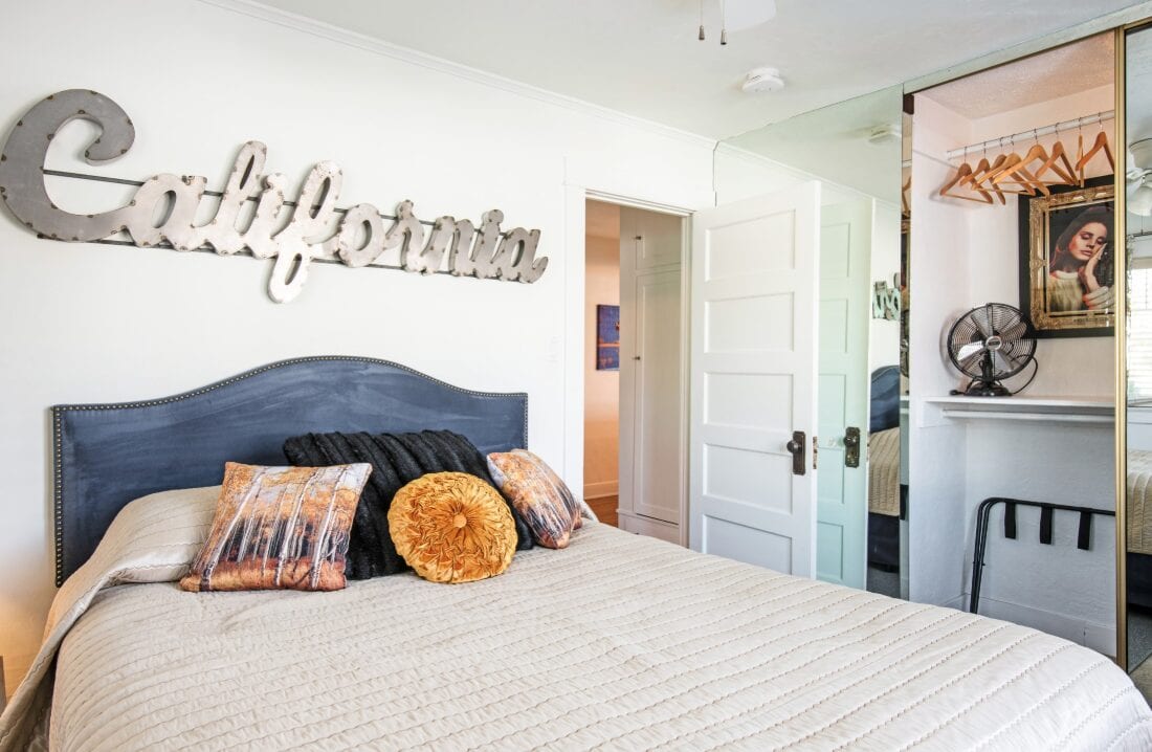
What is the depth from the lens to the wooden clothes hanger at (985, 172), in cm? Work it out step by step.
Edges: (986, 158), (986, 202)
Real size parallel to the image plane: about 18.8 cm
Size in pixels = 202 - 158 = 44 px
Focal length: about 660 px
Depth = focal length * real size / size in pixels = 660 * 18.8 / 44 = 282.0 cm
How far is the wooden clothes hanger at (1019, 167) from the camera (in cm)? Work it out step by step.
Edges: (996, 191), (1048, 153)
Real size parallel to the image plane: about 26.7 cm
Size in pixels = sqrt((1048 - 996)^2 + (191 - 153)^2) = 64 px
Depth = focal length * real size / size in pixels = 660 * 26.7 / 64 = 275.3 cm
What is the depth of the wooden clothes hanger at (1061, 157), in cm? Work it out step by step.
Edges: (1078, 135), (1077, 186)
Real size parallel to the image plane: about 20.9 cm
Size in pixels = sqrt((1078 - 1077)^2 + (186 - 135)^2) = 51 px
Depth = focal length * real size / size in pixels = 660 * 20.9 / 51 = 270.5 cm
